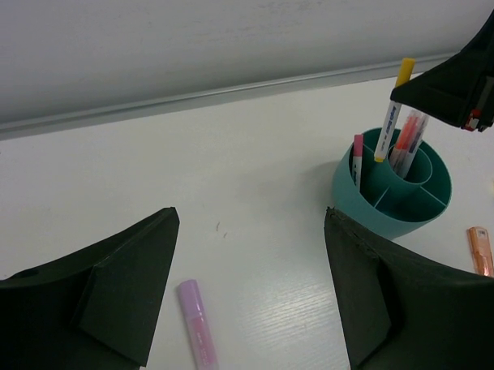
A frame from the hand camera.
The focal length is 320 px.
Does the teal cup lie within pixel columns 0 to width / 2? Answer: No
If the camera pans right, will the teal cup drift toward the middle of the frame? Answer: Yes
